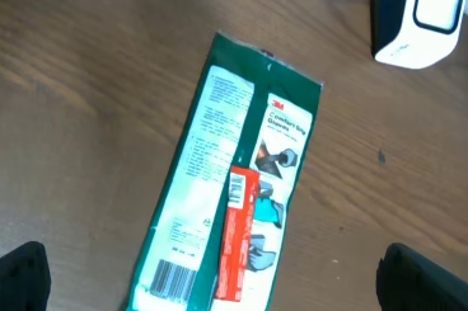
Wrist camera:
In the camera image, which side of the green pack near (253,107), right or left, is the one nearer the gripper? left
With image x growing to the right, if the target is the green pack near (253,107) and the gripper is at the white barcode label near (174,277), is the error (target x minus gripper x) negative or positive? positive
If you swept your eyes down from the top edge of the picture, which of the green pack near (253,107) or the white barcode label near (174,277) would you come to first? the green pack
